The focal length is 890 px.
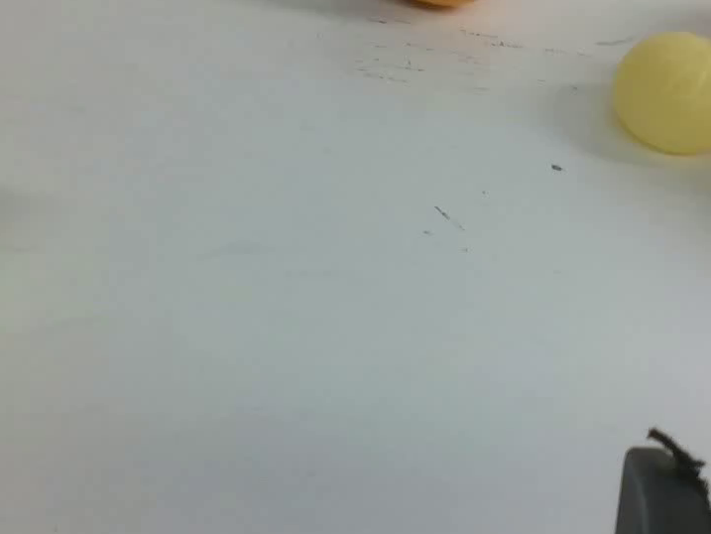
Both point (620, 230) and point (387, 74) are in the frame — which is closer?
point (620, 230)

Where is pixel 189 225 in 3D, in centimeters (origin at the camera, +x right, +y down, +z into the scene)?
(-5.1, -1.3, 28.1)

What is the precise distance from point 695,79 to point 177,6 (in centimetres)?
20.8

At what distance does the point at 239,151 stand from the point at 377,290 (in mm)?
74

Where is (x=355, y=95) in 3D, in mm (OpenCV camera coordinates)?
(0, -66, 350)

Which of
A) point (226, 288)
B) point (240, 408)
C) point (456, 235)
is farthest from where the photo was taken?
point (456, 235)

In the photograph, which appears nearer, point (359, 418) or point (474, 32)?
point (359, 418)

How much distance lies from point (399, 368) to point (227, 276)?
0.192ft

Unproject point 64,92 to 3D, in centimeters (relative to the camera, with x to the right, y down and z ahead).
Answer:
(-9.8, -5.9, 31.5)

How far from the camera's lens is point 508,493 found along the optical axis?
23.3cm

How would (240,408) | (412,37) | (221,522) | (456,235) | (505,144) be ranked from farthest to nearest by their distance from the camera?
(412,37)
(505,144)
(456,235)
(240,408)
(221,522)

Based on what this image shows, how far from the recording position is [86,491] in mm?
213

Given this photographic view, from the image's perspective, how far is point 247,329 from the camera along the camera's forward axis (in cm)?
25.7

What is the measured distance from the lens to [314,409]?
0.793ft

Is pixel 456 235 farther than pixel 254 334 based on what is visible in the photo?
Yes

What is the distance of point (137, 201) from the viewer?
0.932 ft

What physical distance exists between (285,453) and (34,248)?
0.314 feet

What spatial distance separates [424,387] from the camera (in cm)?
25.4

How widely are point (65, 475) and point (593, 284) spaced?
0.18m

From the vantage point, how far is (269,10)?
380 mm

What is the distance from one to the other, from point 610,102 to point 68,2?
8.82 inches

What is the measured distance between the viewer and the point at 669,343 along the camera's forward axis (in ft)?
0.94

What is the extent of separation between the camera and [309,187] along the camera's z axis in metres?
0.30
